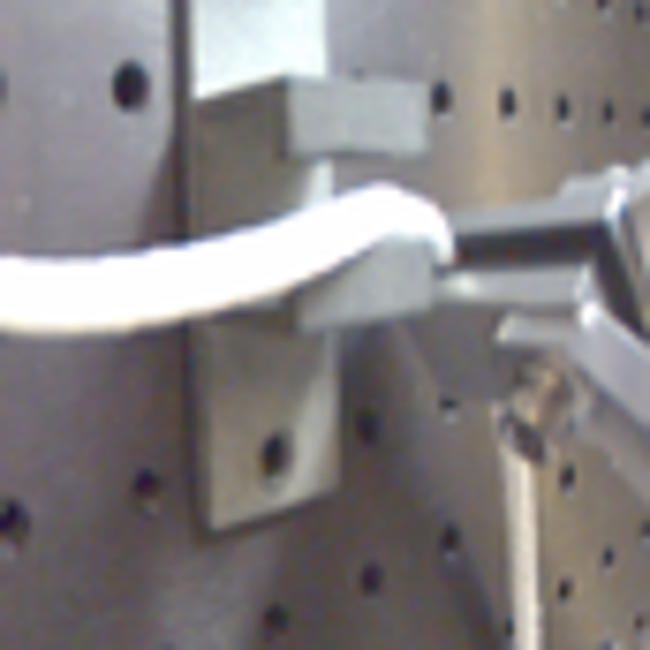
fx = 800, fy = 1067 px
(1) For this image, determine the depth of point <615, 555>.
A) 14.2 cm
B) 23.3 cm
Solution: B
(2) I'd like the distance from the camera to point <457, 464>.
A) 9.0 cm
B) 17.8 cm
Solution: B
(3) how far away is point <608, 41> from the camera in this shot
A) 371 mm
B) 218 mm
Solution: B
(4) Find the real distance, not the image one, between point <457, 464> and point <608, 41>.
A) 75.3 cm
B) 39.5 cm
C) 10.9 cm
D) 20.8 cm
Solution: C
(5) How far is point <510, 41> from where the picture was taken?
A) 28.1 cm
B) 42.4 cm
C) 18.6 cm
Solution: C
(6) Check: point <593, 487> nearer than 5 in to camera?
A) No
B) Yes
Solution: A
